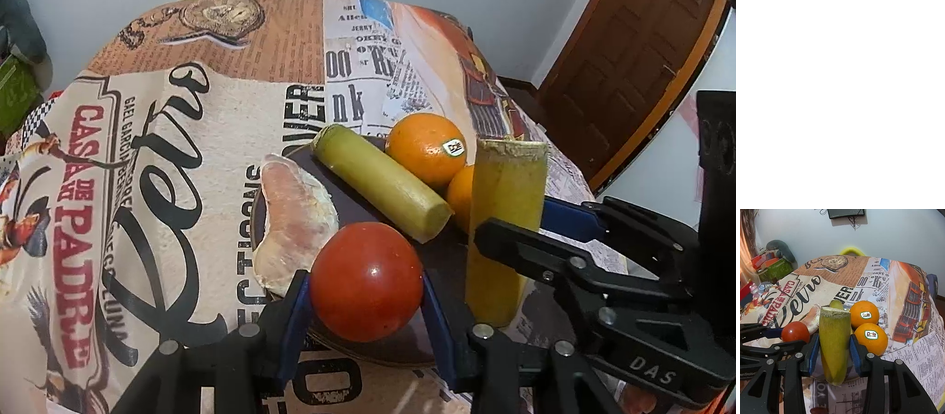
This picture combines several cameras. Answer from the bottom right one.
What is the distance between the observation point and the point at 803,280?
0.380m

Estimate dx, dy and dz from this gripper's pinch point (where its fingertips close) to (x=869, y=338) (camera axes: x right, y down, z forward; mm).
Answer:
(50, -1, 5)

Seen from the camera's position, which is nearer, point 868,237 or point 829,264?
point 829,264

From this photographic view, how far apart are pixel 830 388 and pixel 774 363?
0.122 meters

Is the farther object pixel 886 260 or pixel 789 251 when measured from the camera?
pixel 789 251

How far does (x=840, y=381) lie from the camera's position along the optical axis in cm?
11.1

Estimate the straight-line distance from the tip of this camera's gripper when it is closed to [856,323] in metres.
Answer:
0.070

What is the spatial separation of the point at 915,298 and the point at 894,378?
0.283 meters

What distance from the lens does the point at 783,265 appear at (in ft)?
3.826

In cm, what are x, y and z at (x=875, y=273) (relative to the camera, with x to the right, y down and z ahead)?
(13.0, -14.4, 34.3)

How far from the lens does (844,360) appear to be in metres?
0.104

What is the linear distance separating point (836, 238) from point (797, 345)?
4.031ft

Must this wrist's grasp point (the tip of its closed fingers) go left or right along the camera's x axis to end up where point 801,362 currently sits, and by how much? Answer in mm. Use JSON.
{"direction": "left", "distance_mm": 22}

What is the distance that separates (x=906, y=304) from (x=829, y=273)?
31.2 centimetres

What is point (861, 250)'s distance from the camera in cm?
98.4

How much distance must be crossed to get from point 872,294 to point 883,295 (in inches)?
1.29

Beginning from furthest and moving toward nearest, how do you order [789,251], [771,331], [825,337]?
[789,251]
[771,331]
[825,337]

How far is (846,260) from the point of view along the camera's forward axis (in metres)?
0.435

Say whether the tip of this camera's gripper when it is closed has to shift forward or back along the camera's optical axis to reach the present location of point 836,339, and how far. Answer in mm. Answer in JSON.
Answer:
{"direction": "back", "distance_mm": 30}

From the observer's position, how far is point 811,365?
0.067 m

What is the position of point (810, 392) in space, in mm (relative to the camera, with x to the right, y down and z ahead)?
(-54, 145, 123)

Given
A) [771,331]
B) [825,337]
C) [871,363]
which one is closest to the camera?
[871,363]

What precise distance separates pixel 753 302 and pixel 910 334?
538mm

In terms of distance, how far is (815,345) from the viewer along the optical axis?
9.2 centimetres

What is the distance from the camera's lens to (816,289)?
331 millimetres

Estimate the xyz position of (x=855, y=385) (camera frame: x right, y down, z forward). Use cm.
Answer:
(2.6, 12.7, 13.2)

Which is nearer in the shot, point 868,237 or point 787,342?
point 787,342
